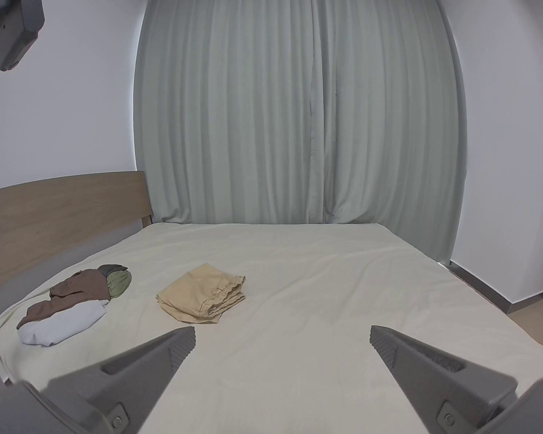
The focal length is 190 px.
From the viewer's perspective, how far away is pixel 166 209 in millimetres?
1512

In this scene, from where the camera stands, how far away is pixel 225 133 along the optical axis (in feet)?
4.565

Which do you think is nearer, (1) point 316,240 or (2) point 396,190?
(1) point 316,240

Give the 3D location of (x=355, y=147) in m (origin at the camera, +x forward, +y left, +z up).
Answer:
(1.283, -0.610, 0.524)

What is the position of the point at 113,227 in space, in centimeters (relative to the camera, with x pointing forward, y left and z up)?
(112.0, 113.0, -5.4)

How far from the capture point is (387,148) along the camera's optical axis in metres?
1.253

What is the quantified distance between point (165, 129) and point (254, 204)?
973mm

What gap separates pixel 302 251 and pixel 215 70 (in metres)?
1.478

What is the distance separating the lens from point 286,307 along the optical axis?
1.679 feet

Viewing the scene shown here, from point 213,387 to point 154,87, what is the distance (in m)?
1.940

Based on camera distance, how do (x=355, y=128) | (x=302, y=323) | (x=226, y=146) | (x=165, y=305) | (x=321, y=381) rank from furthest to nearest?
1. (x=226, y=146)
2. (x=355, y=128)
3. (x=165, y=305)
4. (x=302, y=323)
5. (x=321, y=381)

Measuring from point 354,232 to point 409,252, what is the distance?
0.403 meters

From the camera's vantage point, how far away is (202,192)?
1.532 m

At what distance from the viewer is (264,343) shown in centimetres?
38.8

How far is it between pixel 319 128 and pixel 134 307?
1436 mm

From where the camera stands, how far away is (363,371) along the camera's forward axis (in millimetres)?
285

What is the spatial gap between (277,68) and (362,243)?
136.9 centimetres

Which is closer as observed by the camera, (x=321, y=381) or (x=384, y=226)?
(x=321, y=381)

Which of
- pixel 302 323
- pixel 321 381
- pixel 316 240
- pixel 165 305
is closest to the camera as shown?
pixel 321 381

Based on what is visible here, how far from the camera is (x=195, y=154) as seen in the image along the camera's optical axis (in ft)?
4.719

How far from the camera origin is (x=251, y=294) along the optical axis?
0.589 metres

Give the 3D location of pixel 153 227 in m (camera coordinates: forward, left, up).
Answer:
(1.406, 0.971, -0.071)

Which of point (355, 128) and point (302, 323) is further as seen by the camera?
point (355, 128)
